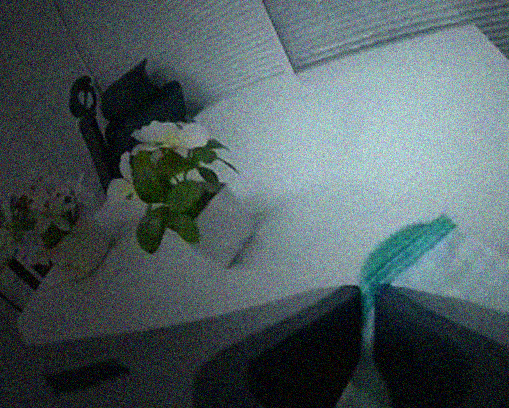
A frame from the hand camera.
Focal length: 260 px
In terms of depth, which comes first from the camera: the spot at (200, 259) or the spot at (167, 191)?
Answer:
spot at (167, 191)
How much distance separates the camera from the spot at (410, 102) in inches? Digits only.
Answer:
12.7
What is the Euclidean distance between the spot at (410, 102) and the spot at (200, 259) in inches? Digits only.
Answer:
14.2
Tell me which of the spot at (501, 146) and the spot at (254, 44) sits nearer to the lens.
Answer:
spot at (501, 146)
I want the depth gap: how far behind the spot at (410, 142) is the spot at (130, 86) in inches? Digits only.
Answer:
31.9
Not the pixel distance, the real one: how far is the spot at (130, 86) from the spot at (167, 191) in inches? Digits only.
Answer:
41.5
